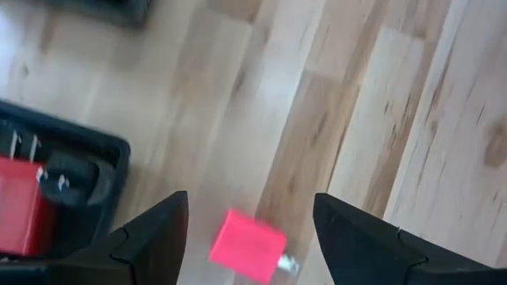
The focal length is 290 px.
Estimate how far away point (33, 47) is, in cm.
20.4
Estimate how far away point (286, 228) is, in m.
0.203
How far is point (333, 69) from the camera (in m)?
0.206
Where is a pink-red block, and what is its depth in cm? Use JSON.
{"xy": [248, 246], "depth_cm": 16.9}
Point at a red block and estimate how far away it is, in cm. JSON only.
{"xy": [2, 214], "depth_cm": 17.0}
